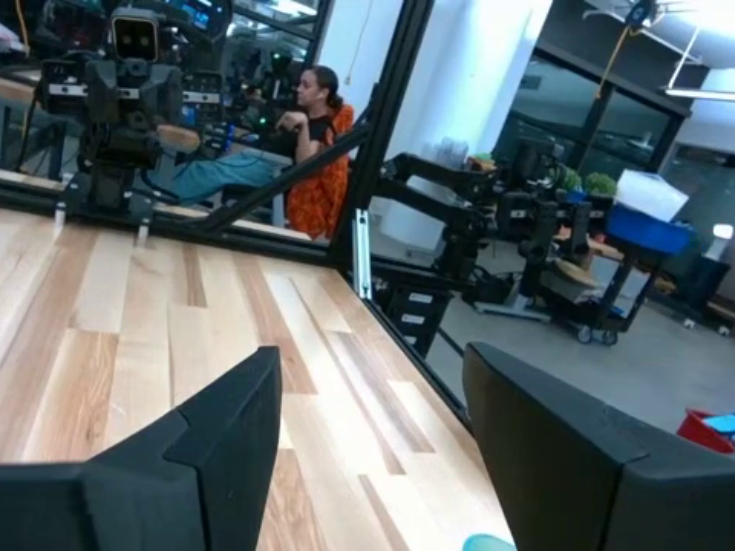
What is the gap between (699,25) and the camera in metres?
4.474

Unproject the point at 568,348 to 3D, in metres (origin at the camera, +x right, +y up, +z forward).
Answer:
(1.268, -0.462, 3.245)

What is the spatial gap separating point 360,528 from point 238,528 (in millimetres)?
285

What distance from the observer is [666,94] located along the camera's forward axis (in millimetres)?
4688

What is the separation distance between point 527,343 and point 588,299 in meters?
0.834

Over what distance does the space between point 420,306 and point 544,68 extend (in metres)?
4.072

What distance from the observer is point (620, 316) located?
3.604 metres

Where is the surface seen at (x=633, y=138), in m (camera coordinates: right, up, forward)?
(2.414, 1.252, 4.725)

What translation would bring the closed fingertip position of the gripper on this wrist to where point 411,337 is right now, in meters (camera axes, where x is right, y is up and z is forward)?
(0.080, -0.099, 0.849)

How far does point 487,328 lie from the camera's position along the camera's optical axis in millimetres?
3152

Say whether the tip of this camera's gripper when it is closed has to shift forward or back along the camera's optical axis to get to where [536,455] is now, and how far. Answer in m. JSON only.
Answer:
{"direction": "back", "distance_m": 0.032}

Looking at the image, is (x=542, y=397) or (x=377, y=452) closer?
(x=542, y=397)

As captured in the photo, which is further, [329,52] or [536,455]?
[329,52]

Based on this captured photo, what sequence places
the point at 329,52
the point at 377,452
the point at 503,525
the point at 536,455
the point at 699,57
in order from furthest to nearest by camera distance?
the point at 699,57 > the point at 329,52 > the point at 377,452 > the point at 503,525 > the point at 536,455

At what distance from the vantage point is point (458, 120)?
363.3 centimetres

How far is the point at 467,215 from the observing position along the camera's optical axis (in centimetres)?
95.2

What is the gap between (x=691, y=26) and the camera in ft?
14.770

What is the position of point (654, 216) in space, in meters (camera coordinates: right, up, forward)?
(1.842, 0.380, 3.342)

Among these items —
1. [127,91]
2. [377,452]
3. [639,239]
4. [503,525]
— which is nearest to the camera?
[503,525]

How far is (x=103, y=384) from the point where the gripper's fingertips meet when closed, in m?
0.333

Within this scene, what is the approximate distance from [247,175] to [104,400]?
7.568 feet

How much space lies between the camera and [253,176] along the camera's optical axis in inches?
99.76

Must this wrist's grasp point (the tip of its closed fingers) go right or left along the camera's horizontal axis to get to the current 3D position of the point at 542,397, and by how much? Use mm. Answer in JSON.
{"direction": "right", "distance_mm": 26}

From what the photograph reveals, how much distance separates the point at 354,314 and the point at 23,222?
17.50 inches

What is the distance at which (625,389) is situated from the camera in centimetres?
288.9

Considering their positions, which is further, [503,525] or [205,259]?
[205,259]

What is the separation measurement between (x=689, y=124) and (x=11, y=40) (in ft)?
18.628
